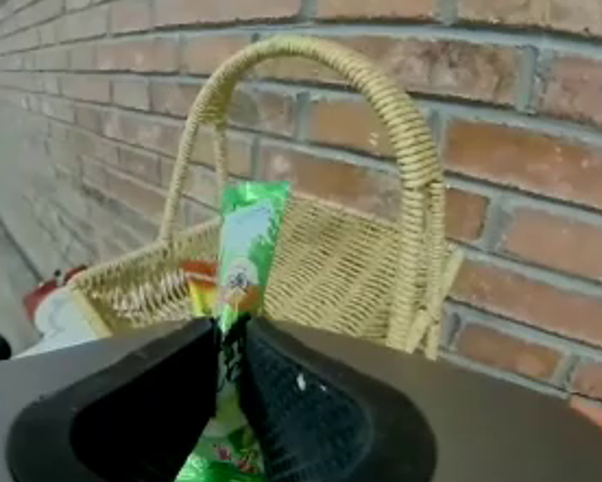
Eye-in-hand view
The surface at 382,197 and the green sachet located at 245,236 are 21.2 cm apart.
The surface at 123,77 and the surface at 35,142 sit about 59.2 cm from each other.
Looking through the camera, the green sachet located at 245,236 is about 11.9 cm away.
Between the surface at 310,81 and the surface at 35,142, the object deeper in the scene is the surface at 35,142.
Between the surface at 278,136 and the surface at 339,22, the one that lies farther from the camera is the surface at 278,136.
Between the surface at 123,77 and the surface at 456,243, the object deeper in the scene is the surface at 123,77.
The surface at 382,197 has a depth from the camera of 30.4 cm.
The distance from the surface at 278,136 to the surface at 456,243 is 19.7 cm.
